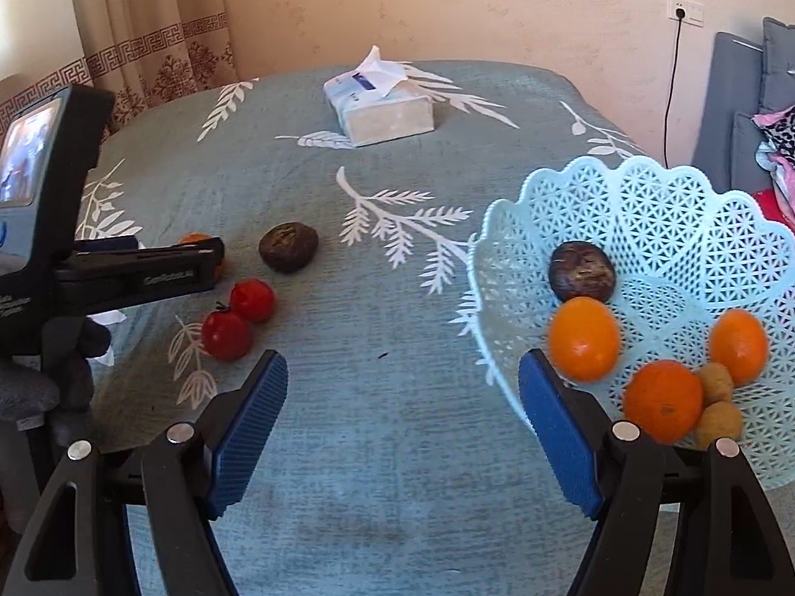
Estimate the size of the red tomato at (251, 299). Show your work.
Actual span ≈ 2.5 cm
Opposite edges: (247, 320), (257, 279)
Span in pixels = √((257 - 247)² + (320 - 279)²) = 42 px
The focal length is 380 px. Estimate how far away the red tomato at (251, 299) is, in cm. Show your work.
Distance from the camera = focal length · actual span / span in pixels = 380 · 2.5 / 42 = 22.6 cm
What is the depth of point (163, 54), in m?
0.678
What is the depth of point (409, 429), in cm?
16.6
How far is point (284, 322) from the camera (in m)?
0.221
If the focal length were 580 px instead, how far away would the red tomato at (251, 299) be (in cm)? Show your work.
Distance from the camera = focal length · actual span / span in pixels = 580 · 2.5 / 42 = 34.5 cm
